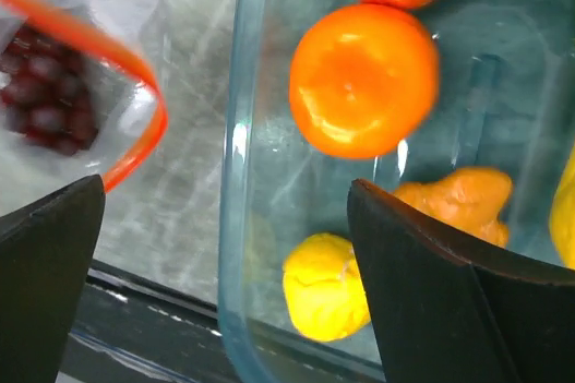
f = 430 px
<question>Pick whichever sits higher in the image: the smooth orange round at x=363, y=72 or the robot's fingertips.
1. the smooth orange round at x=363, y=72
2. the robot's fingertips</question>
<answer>1. the smooth orange round at x=363, y=72</answer>
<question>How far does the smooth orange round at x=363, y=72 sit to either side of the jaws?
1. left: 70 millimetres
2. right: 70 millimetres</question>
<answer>2. right: 70 millimetres</answer>
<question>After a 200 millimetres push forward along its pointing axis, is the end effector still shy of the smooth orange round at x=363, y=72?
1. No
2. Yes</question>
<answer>1. No</answer>
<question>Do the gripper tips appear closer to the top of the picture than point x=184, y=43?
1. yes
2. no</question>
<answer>2. no</answer>
